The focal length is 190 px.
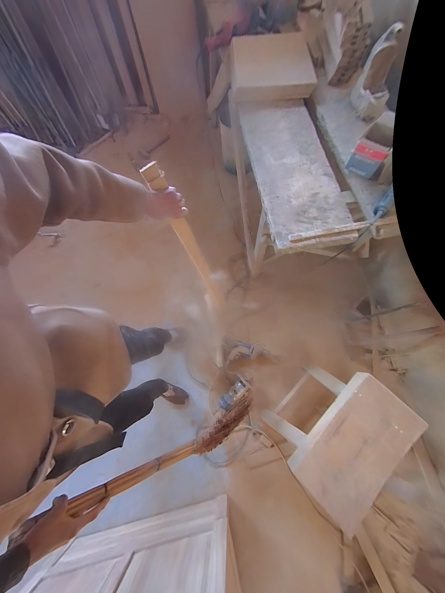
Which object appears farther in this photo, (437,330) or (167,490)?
(167,490)

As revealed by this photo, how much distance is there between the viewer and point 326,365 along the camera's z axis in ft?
4.062

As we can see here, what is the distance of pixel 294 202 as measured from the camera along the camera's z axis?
734 millimetres

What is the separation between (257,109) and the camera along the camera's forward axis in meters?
0.904

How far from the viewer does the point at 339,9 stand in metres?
0.780

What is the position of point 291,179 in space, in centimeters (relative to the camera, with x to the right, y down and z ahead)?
(27.7, -47.1, 77.3)

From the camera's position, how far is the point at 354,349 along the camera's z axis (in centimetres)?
115.0

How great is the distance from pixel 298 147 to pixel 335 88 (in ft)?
1.413

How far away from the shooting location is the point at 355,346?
1144 mm

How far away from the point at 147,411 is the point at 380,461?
0.856 metres

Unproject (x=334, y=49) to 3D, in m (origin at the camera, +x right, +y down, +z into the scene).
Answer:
(0.527, -1.163, 0.905)

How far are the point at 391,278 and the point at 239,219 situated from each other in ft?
3.352

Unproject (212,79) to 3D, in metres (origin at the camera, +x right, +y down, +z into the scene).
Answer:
(-0.069, -1.462, 1.294)

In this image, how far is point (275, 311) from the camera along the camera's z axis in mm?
1275

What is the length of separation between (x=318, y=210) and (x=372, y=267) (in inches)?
26.51

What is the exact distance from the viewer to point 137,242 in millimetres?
1555

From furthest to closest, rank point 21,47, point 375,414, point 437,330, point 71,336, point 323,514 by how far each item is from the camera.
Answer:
point 21,47 > point 323,514 > point 437,330 > point 375,414 > point 71,336

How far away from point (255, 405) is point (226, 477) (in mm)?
379

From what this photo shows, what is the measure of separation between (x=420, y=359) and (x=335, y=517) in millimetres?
860

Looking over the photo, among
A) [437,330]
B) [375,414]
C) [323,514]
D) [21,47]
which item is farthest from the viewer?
[21,47]

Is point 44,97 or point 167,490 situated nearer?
point 167,490

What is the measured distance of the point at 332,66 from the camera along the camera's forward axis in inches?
34.82
